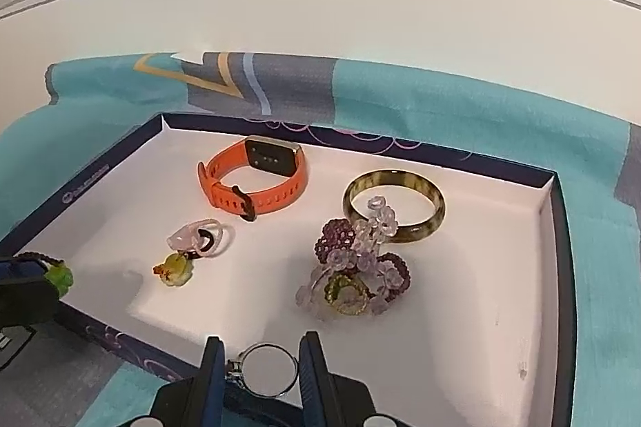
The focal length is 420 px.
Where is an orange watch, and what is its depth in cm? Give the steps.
Location: (281, 158)
Opposite edges: (209, 200), (303, 153)
Apparent size = √((303 − 209)² + (200 − 153)²) = 105 px
Actual size ≈ 6.7 cm
Depth = focal length × actual size / apparent size = 420 × 6.7 / 105 = 26.8 cm
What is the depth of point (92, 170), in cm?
28.5
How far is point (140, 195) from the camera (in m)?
0.295
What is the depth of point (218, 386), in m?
0.101
